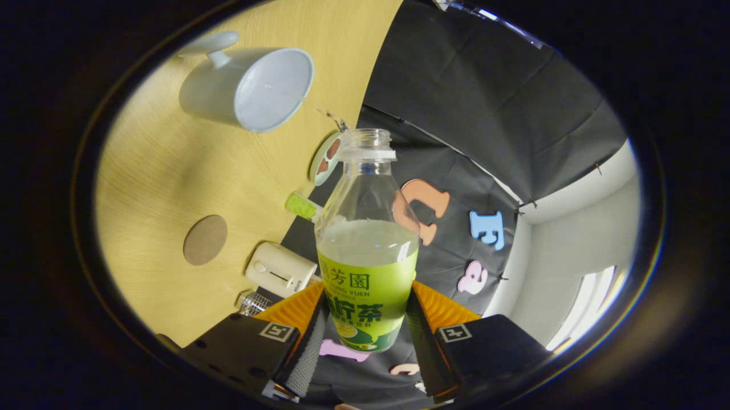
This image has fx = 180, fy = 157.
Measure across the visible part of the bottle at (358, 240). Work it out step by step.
Real size ≈ 5.9 cm
Edge pixels: (315, 242), (419, 238)
Size in pixels = sqrt((419 - 315)^2 + (242 - 238)^2) = 104 px
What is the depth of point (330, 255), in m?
0.095
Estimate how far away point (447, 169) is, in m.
0.913
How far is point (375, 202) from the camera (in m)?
0.096
